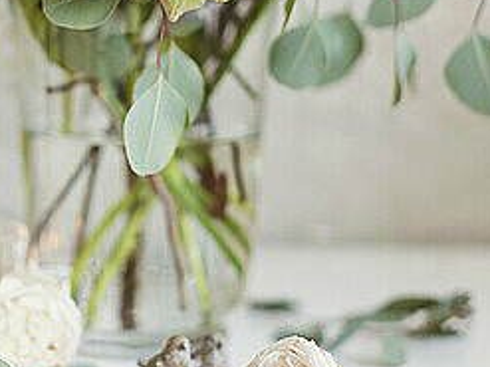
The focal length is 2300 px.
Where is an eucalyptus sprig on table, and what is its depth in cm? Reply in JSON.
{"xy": [387, 322], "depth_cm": 124.9}
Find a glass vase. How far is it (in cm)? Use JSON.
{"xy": [120, 209], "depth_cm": 118.8}
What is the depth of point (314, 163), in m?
1.455
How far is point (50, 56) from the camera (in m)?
1.188
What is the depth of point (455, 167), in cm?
145.6
